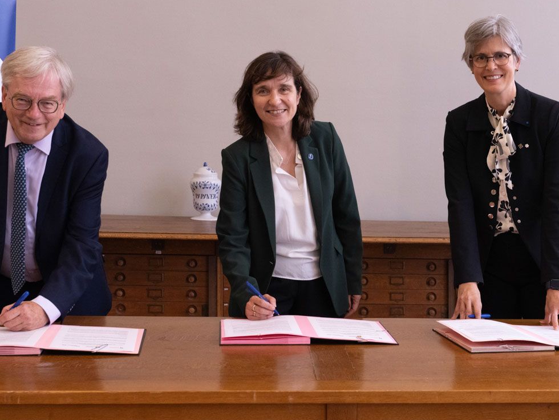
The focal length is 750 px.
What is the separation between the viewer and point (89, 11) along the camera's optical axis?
13.0ft

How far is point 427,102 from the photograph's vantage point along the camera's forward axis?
4167mm

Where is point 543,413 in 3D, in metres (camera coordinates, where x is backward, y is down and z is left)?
(-1.54, 0.41, -0.53)

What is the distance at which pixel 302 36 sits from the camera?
13.4ft

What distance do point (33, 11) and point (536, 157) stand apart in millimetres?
2811

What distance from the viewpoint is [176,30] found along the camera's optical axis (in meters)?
4.03

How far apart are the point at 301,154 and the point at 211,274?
1.32 metres

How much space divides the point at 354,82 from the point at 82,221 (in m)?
2.32

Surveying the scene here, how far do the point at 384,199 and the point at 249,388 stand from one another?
281cm

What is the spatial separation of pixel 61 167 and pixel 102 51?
201 cm

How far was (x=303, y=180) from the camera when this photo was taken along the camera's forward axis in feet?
7.71

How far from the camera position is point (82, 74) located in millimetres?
4012

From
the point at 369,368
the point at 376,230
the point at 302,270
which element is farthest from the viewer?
the point at 376,230

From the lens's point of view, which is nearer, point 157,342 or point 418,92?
point 157,342

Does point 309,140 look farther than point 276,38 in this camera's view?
No

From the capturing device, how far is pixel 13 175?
214 cm

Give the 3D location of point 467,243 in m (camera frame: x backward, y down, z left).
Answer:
(-2.35, 0.10, -0.58)

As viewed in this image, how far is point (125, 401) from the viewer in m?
1.46

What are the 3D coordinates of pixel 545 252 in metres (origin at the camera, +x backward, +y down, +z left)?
(-2.26, 0.13, -0.79)

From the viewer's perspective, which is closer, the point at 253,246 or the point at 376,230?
the point at 253,246

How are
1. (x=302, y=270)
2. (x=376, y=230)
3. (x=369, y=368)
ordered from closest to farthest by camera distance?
(x=369, y=368)
(x=302, y=270)
(x=376, y=230)

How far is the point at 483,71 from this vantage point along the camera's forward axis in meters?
2.31

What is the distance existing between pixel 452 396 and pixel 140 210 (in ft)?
9.35
